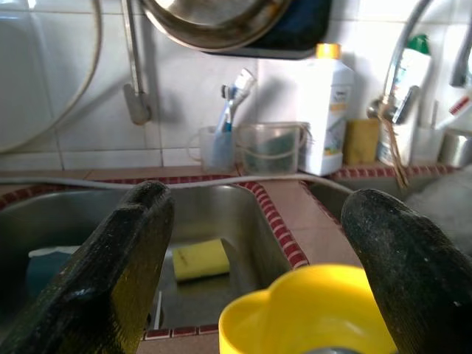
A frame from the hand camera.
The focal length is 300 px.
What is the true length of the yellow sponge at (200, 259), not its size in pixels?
I make the yellow sponge at (200, 259) about 9.3 centimetres.

